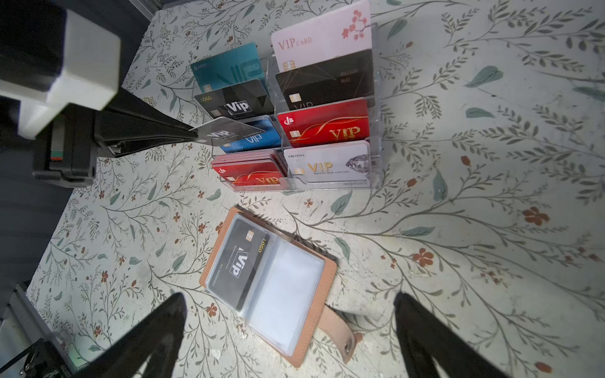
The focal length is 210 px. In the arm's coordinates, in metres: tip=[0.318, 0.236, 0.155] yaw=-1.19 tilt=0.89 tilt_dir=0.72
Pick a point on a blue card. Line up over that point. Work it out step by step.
Blue card: pixel (232, 67)
Spot straight below the gripper: (343, 283)
Error right in the picture: about -0.079 m
Error up in the picture: about 0.202 m
Picture right, in the arm's axes = (cos(yaw), sin(yaw)) = (cos(-1.19), sin(-1.19)) = (0.372, -0.928)
Picture up, in the arm's axes = (-sin(yaw), cos(yaw)) = (0.928, 0.372)
Move = error right * picture right + error up * picture up = -0.079 * (0.372, -0.928) + 0.202 * (0.928, 0.372) = (0.158, 0.148) m
Goal = tip + move = (0.318, 0.236) + (0.158, 0.148) = (0.476, 0.384) m
Length of the move = sqrt(0.158^2 + 0.148^2) = 0.216 m
Lined up already (within 0.02 m)? 0.216 >= 0.02, so no
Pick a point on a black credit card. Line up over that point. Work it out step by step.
Black credit card: pixel (339, 79)
Spot straight below the gripper: (343, 283)
Error right in the picture: about 0.027 m
Error up in the picture: about 0.164 m
Picture right, in the arm's axes = (cos(yaw), sin(yaw)) = (cos(-1.19), sin(-1.19)) = (0.372, -0.928)
Picture up, in the arm's axes = (-sin(yaw), cos(yaw)) = (0.928, 0.372)
Move = error right * picture right + error up * picture up = 0.027 * (0.372, -0.928) + 0.164 * (0.928, 0.372) = (0.162, 0.036) m
Goal = tip + move = (0.318, 0.236) + (0.162, 0.036) = (0.480, 0.272) m
Length of the move = sqrt(0.162^2 + 0.036^2) = 0.166 m
Lined up already (within 0.02 m)? 0.166 >= 0.02, so no
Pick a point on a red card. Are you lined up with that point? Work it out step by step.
Red card: pixel (335, 122)
Spot straight below the gripper: (343, 283)
Error right in the picture: about 0.016 m, after correcting for the viewing angle (in raw pixels, the point is left of the landing spot)
Error up in the picture: about 0.139 m
Picture right, in the arm's axes = (cos(yaw), sin(yaw)) = (cos(-1.19), sin(-1.19)) = (0.372, -0.928)
Picture up, in the arm's axes = (-sin(yaw), cos(yaw)) = (0.928, 0.372)
Move = error right * picture right + error up * picture up = 0.016 * (0.372, -0.928) + 0.139 * (0.928, 0.372) = (0.135, 0.037) m
Goal = tip + move = (0.318, 0.236) + (0.135, 0.037) = (0.453, 0.273) m
Length of the move = sqrt(0.135^2 + 0.037^2) = 0.140 m
Lined up (within 0.02 m)? 0.140 >= 0.02, so no
